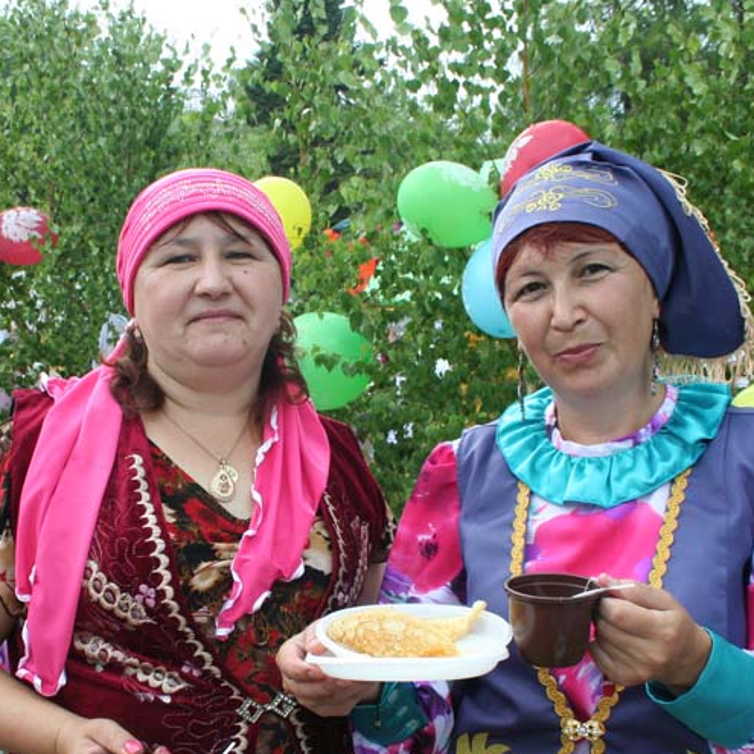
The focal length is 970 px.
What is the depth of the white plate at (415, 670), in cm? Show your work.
Edges: (318, 639), (511, 639)
Actual size: about 26.9 cm
Size in the image = 511 - 318 = 193 px
Distance from the camera = focal length * actual size / size in the image = 970 * 26.9 / 193 = 135.2 cm
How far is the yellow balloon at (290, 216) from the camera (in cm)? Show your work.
Edges: (261, 177), (301, 246)
Actual size: about 33.1 cm
Size in the image = sqrt((301 - 261)^2 + (246 - 177)^2) = 80 px
Distance from the camera = focal length * actual size / size in the image = 970 * 33.1 / 80 = 401.3 cm
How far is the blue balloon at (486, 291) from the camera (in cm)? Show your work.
Edges: (479, 242), (502, 339)
Actual size: about 31.0 cm
Size in the image = sqrt((502 - 479)^2 + (339 - 242)^2) = 100 px
Distance from the camera = focal length * actual size / size in the image = 970 * 31.0 / 100 = 300.7 cm
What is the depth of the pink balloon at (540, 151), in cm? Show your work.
Edges: (499, 195), (588, 135)
Actual size: about 28.2 cm
Size in the image = sqrt((588 - 499)^2 + (195 - 135)^2) = 107 px
Distance from the camera = focal length * actual size / size in the image = 970 * 28.2 / 107 = 255.6 cm
